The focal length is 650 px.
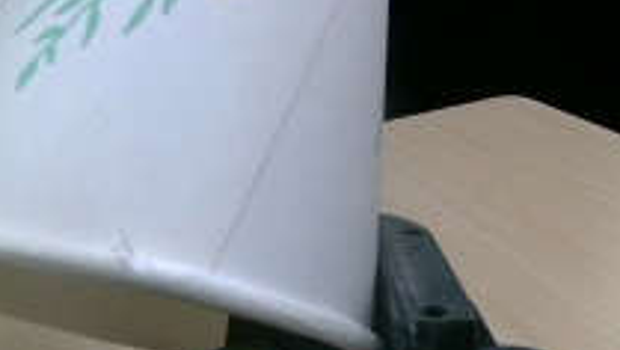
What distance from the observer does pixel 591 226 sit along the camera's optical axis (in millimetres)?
434

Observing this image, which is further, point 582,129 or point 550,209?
point 582,129

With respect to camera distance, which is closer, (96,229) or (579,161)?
(96,229)

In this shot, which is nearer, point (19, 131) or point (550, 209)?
point (19, 131)

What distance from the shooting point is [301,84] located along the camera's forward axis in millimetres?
85

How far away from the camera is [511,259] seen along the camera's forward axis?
0.397 metres

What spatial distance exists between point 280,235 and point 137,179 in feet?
0.059

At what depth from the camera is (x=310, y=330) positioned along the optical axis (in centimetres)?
7.6

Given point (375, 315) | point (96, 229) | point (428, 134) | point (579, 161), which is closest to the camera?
point (96, 229)

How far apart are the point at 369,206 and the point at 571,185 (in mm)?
434

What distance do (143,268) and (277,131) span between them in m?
0.024

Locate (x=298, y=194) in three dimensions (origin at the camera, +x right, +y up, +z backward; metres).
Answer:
(-0.002, -0.003, -0.081)

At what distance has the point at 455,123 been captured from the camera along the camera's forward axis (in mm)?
597

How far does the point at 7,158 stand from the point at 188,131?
0.069 ft

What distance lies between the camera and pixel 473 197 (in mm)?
470

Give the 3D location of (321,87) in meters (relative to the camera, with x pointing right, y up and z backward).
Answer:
(0.001, 0.012, -0.088)

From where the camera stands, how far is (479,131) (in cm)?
57.8

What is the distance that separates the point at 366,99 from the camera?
96mm

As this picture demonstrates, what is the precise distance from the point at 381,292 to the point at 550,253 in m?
0.343

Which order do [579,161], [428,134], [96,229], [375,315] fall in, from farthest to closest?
[428,134], [579,161], [375,315], [96,229]

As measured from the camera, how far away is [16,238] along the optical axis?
69 millimetres

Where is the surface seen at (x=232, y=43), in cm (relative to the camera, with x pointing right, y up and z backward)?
(-1.0, 1.6, -8.3)
